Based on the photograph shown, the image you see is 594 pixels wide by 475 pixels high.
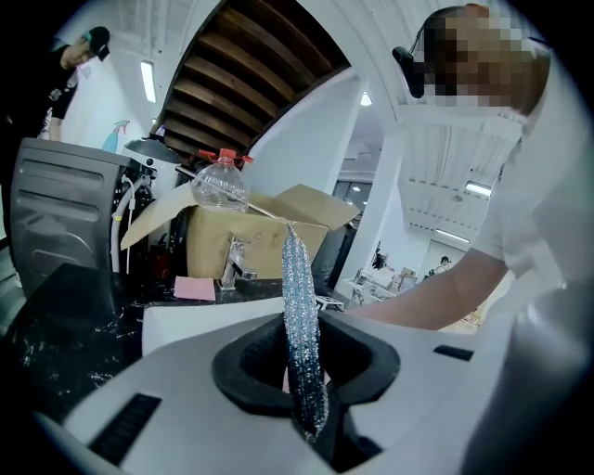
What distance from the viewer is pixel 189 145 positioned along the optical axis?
146.6 centimetres

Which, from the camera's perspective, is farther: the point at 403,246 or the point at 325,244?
the point at 403,246

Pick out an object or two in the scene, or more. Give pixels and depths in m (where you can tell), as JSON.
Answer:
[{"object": "cardboard box", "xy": [241, 237]}, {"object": "plastic bottle", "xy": [220, 185], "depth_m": 0.459}, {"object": "scrubber", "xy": [297, 288], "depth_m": 0.092}]

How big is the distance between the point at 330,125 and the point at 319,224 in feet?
3.187

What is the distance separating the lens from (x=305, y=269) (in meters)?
0.098

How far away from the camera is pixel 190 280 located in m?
0.336

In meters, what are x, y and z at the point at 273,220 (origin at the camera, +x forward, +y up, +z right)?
(0.464, 0.065, -0.088)

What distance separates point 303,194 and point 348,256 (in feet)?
3.320

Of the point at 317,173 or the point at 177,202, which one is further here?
the point at 317,173

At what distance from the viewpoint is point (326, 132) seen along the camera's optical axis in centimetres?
103.3

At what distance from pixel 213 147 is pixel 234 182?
5.902ft

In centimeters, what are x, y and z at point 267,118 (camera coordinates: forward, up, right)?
(138.6, 150.0, -38.9)

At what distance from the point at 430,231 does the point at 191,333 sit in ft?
19.901

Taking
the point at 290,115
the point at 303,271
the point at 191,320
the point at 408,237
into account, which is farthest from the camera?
the point at 408,237

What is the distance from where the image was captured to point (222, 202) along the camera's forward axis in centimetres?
47.7

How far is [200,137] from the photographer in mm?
1410

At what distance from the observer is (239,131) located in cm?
153.1

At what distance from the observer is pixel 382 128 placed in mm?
1375
